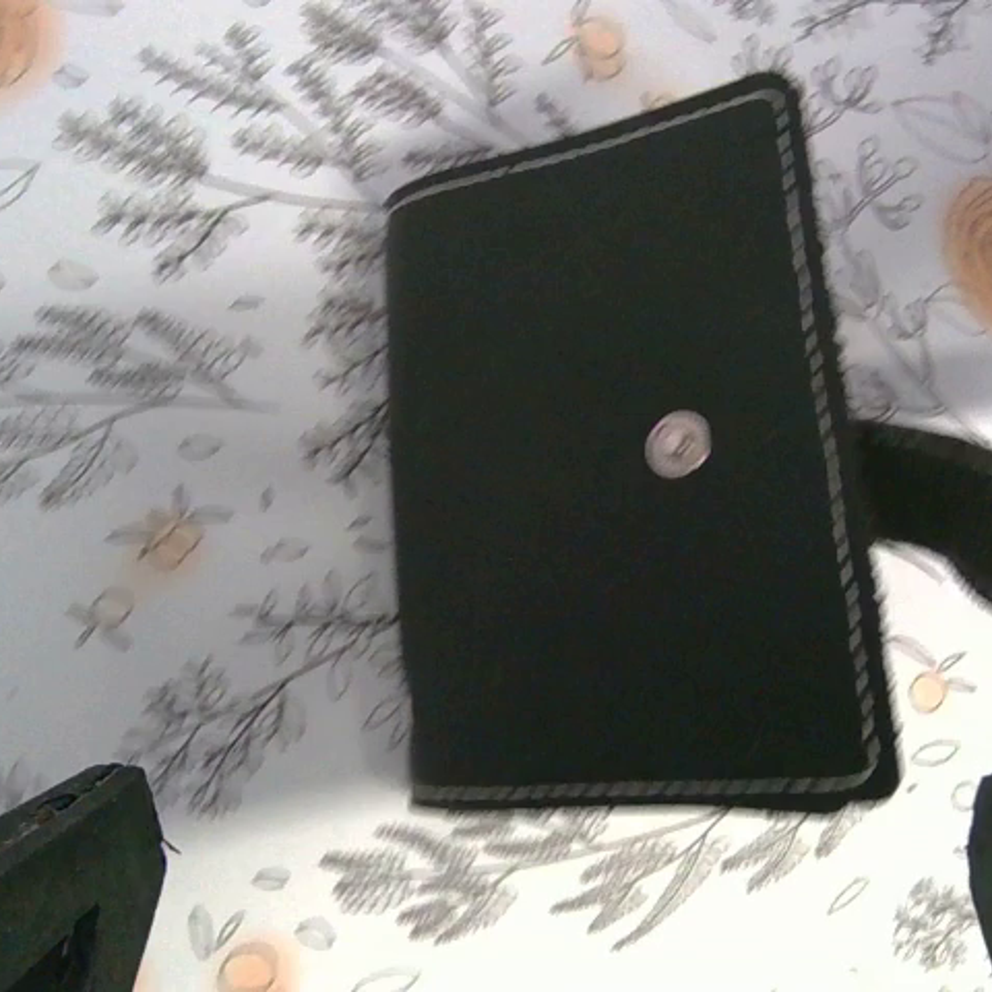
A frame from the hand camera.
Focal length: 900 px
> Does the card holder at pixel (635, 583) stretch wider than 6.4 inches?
No.
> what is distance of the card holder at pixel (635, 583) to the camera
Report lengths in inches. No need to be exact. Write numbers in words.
Five inches.
